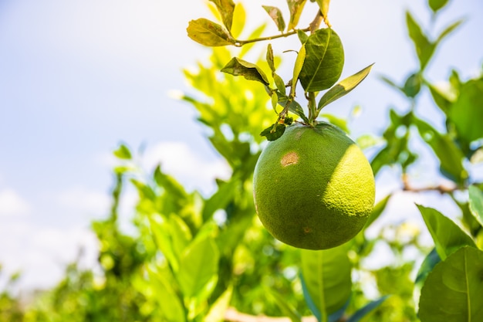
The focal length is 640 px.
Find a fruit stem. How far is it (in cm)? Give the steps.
Pixel: (312, 108)
Edge pixels: (311, 92), (313, 125)
Span in the image = √((313 - 311)² + (125 - 92)²) = 33 px
Real span ≈ 2.2 cm
Distance from the camera = focal length · real span / span in the image = 640 · 2.2 / 33 = 42.7 cm
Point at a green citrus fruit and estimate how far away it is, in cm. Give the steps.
Pixel: (313, 188)
Edge pixels: (299, 124), (325, 248)
Span in the image = √((325 - 299)² + (248 - 124)²) = 127 px
Real span ≈ 8.0 cm
Distance from the camera = focal length · real span / span in the image = 640 · 8.0 / 127 = 40.3 cm
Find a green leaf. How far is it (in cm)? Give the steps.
Pixel: (327, 277)
Edge pixels: (323, 250), (332, 312)
Span in the image = √((332 - 323)² + (312 - 250)²) = 63 px
Real span ≈ 5.6 cm
Distance from the camera = focal length · real span / span in the image = 640 · 5.6 / 63 = 56.9 cm
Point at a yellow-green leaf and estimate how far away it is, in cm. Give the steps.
Pixel: (208, 33)
Edge pixels: (187, 26), (234, 42)
Span in the image = √((234 - 187)² + (42 - 26)²) = 50 px
Real span ≈ 3.2 cm
Distance from the camera = focal length · real span / span in the image = 640 · 3.2 / 50 = 41.0 cm
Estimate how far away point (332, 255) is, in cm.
56.0
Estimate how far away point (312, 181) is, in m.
0.398
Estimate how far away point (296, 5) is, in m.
0.412
